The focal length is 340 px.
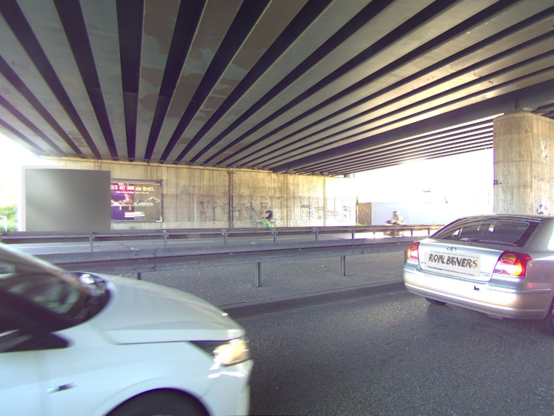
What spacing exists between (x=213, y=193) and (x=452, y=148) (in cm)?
1710

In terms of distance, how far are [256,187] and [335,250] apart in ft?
74.7

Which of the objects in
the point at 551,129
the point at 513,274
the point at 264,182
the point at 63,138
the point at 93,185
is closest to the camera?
the point at 513,274

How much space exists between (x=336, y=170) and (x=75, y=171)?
2420 centimetres

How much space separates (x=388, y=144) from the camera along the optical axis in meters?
20.6

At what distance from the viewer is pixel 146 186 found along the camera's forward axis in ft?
79.1

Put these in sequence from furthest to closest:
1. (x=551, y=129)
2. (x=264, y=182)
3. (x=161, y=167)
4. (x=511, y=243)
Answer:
(x=264, y=182), (x=161, y=167), (x=551, y=129), (x=511, y=243)

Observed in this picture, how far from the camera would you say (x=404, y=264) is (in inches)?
197

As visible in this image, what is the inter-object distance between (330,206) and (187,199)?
46.2 feet

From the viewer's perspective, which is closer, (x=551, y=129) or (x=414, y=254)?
(x=414, y=254)

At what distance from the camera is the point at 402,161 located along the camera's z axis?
27946 mm

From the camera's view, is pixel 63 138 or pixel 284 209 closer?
pixel 63 138

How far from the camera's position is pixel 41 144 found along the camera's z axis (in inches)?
765

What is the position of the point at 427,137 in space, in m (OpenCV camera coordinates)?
(8.38, -3.77, 19.22)

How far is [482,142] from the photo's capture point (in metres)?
20.4

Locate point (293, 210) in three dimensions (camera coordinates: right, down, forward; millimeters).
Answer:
(1432, 248, 30762)

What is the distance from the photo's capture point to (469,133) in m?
17.9

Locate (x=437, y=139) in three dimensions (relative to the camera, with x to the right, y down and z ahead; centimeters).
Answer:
(922, -377, 1984)

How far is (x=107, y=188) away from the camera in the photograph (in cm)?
2277

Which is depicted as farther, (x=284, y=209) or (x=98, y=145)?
(x=284, y=209)

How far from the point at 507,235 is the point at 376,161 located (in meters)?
25.7

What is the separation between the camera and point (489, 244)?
426 centimetres

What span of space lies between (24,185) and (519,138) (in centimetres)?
2535
